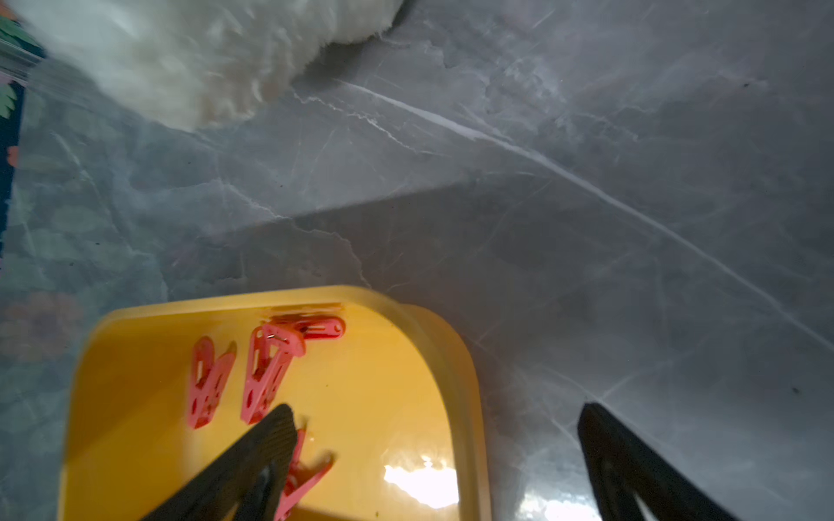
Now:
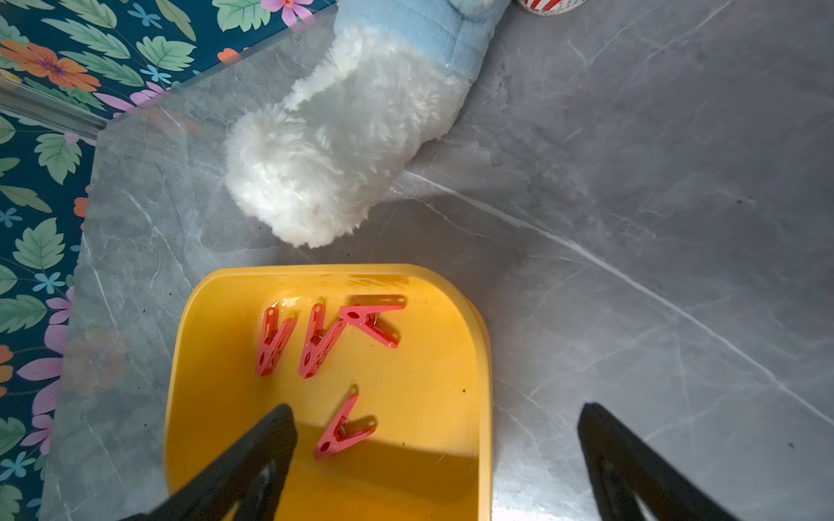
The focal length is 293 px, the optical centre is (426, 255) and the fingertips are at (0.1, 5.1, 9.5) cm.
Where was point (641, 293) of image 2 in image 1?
[616, 209]
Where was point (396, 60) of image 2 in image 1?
out of view
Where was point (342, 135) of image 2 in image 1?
out of view
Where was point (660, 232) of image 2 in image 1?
[643, 132]
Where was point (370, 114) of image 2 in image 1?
out of view
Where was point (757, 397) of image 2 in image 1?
[757, 330]
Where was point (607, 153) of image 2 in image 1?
[582, 39]
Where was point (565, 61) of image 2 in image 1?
out of view
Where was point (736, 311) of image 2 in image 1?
[734, 225]
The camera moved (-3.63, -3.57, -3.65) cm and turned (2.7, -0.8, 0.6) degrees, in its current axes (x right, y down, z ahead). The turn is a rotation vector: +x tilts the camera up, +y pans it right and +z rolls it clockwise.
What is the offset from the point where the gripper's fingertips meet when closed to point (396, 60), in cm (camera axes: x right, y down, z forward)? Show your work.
Same point in image 1: out of view, so can't triangulate
Estimated depth ≈ 16.5 cm
Right of the camera ≈ -1.7 cm
Down from the camera ≈ -10.2 cm
From the fingertips = (right, down, depth) - fingertips = (-1.7, -10.2, 16.5) - (0.1, 5.1, 9.5) = (-1.8, -15.3, 7.0) cm
Is that point where the fingertips would close? no
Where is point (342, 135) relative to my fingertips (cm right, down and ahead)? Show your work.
Same point in image 1: out of view, so can't triangulate
Estimated depth ≈ 13.9 cm
Right of the camera ≈ -4.0 cm
Down from the camera ≈ -5.3 cm
From the fingertips = (right, down, depth) - fingertips = (-4.0, -5.3, 13.9) - (0.1, 5.1, 9.5) = (-4.1, -10.4, 4.4) cm
Is that point where the fingertips would close? no
